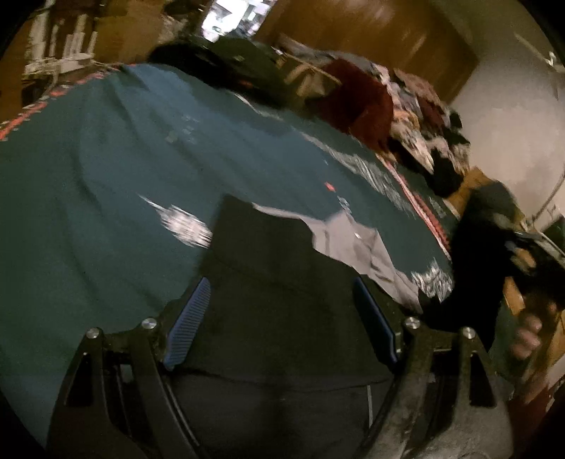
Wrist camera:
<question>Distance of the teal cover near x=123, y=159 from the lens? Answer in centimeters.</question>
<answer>23.5 centimeters.</answer>
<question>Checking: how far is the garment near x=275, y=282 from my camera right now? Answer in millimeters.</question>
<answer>236 millimeters.</answer>
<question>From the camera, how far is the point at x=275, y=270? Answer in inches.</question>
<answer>9.7 inches.</answer>
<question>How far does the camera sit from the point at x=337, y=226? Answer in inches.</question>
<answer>15.6 inches.</answer>
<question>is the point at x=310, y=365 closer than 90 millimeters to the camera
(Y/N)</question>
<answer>N.</answer>
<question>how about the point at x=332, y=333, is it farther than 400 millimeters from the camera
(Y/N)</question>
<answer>N.</answer>
